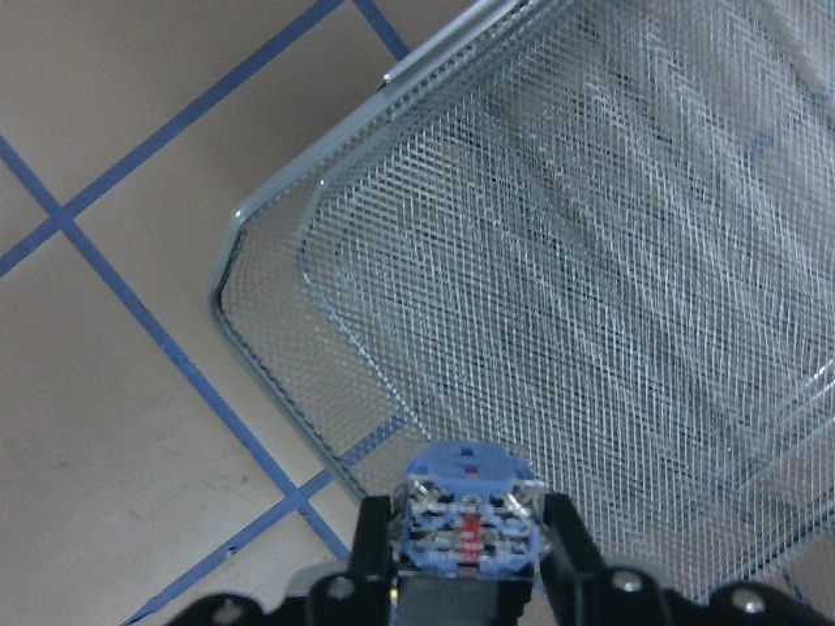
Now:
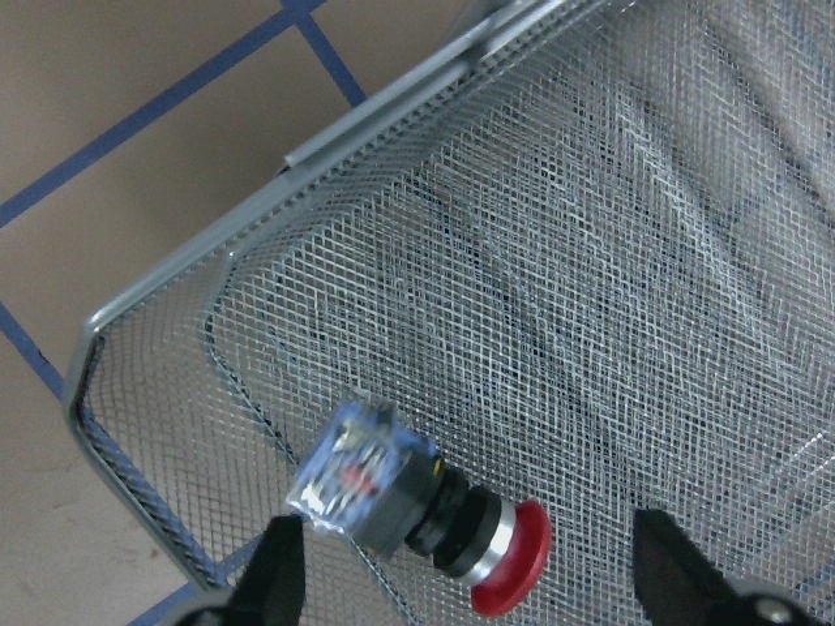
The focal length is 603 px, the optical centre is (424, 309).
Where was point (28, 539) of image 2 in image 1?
[134, 469]
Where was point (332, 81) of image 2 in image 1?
[384, 46]
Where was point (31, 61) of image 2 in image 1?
[123, 46]
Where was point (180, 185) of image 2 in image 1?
[255, 147]
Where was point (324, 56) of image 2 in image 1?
[376, 25]
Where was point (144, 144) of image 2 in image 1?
[222, 112]
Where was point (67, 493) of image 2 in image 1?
[167, 427]
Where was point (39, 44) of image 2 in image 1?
[129, 30]
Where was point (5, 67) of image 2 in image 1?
[101, 52]
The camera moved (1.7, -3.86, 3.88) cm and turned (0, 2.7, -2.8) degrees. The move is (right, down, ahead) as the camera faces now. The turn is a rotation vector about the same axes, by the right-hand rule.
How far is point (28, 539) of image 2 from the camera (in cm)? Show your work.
Match in image 1: (134, 469)
Lens distortion: small
Corrected for the turn = (134, 469) rotated by (0, -2.7, 2.8) degrees = (90, 458)
Disparity in y = 458 - 539 = -81 px
Pixels from centre = 458 - 309 = 149 px
Depth = (focal length * move down - pixels from centre * move ahead) / disparity = (603 * (-3.86) - 149 * 3.88) / (-81) = (-2327.58 - 578.12) / (-81) = -2905.7 / (-81) = 35.9 cm
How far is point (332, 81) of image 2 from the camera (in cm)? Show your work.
Match in image 1: (384, 46)
Lens distortion: small
Corrected for the turn = (384, 46) rotated by (0, -2.7, 2.8) degrees = (368, 43)
Disparity in y = 43 - 81 = -38 px
Pixels from centre = 43 - 309 = -266 px
Depth = (focal length * move down - pixels from centre * move ahead) / disparity = (603 * (-3.86) - (-266) * 3.88) / (-38) = (-2327.58 - (-1032.08)) / (-38) = -1295.5 / (-38) = 34.1 cm
